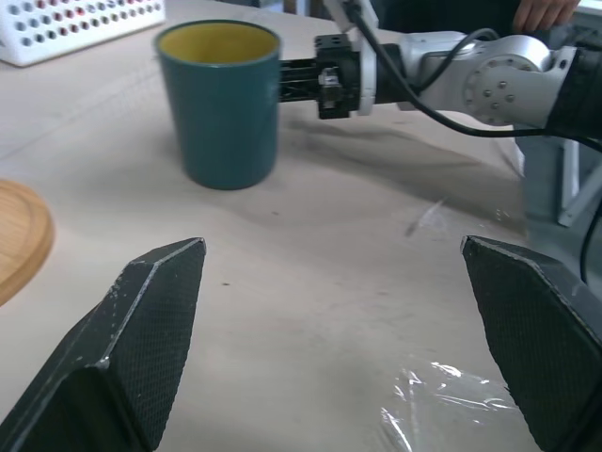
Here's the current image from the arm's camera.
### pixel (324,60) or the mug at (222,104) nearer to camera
the mug at (222,104)

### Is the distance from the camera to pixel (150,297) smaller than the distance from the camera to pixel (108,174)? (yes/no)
yes

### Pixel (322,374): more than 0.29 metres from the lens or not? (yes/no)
no

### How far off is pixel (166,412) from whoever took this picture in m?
0.073 metres

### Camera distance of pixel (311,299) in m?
0.204 metres

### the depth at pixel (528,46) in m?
0.246 metres

